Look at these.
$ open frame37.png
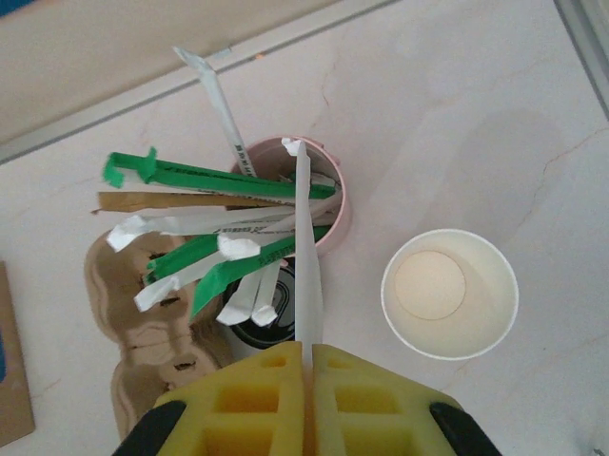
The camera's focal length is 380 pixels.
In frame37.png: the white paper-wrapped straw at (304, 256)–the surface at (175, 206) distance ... 14.6cm
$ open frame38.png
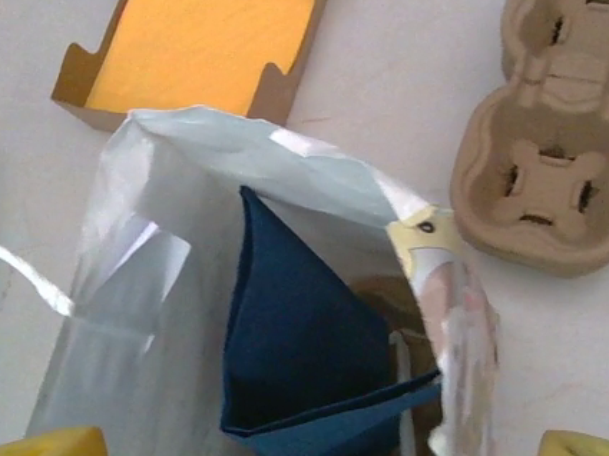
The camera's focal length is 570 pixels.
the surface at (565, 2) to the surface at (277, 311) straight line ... 30.5cm
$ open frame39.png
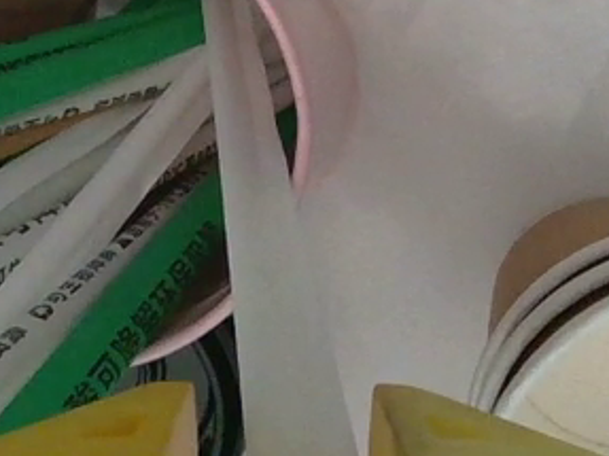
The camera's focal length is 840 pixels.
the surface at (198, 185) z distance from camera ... 19.3cm
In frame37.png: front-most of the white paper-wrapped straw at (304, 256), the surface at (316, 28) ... the white paper-wrapped straw at (304, 256)
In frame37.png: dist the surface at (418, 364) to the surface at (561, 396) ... 12.7cm
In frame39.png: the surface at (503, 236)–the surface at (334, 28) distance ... 8.2cm
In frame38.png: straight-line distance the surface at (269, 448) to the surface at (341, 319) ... 8.5cm
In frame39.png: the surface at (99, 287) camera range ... 15.5cm
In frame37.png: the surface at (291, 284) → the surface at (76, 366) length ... 27.7cm
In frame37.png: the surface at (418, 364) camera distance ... 35.8cm
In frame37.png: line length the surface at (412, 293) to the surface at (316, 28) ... 31.2cm
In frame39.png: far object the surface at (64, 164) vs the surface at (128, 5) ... the surface at (128, 5)
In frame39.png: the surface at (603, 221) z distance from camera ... 21.3cm
